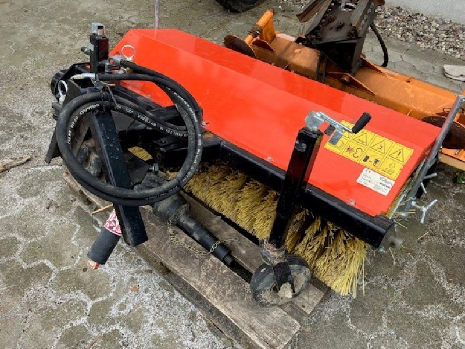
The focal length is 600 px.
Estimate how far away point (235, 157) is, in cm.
215.7
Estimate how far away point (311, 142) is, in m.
1.72
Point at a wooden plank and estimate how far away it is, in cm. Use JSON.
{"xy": [226, 277], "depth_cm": 229.0}
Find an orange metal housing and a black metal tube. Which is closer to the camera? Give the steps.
Orange metal housing: at (274, 110), depth ≈ 224.3 cm
Black metal tube: at (294, 182), depth ≈ 183.1 cm
Depths: 183.1 < 224.3
Answer: black metal tube
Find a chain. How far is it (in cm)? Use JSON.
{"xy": [193, 249], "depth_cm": 238.0}
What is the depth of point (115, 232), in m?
1.97
